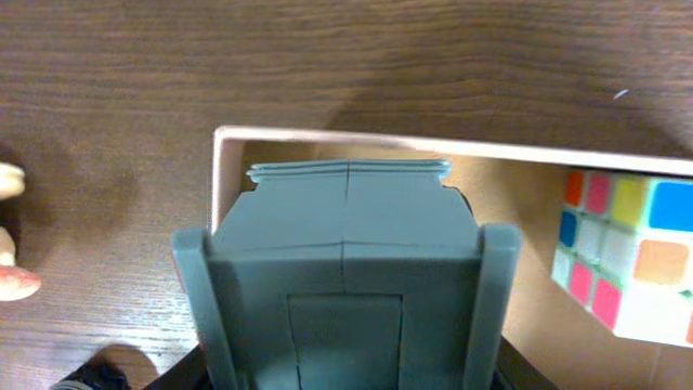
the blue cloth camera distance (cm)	Blue cloth not found.
